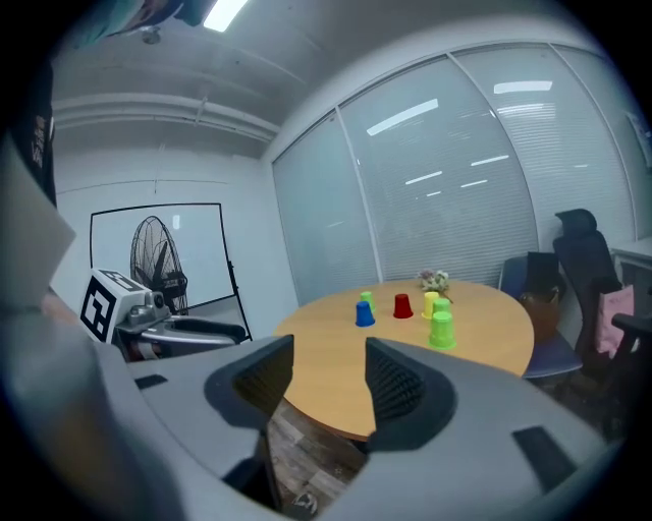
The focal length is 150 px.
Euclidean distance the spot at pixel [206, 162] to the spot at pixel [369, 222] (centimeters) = 205.6
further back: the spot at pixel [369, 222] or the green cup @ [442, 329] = spot at pixel [369, 222]
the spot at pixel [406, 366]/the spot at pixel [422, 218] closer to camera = spot at pixel [406, 366]
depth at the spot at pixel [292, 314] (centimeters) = 78.6
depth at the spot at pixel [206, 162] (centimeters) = 140.6
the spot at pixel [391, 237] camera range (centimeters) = 105.7
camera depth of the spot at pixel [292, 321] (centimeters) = 70.2
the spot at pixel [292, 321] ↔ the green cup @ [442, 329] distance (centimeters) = 61.2
